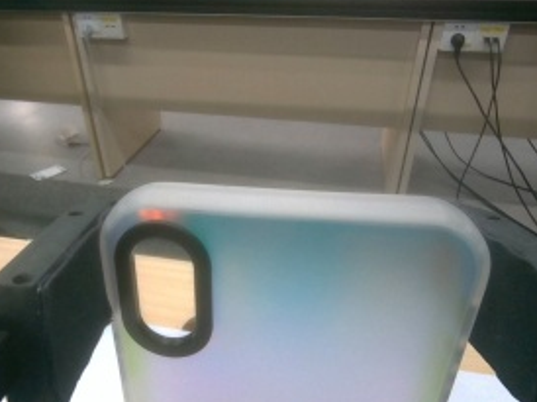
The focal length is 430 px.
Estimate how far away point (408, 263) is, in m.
0.07
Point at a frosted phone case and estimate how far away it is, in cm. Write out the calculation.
Location: (341, 285)
Edges: (112, 306), (477, 306)
Size in the image = 477 − 112 = 365 px
Physical size ≈ 6.9 cm
Depth = focal length × physical size / size in the image = 430 × 6.9 / 365 = 8.1 cm
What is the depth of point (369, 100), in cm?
145.6
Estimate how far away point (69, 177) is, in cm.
185.9
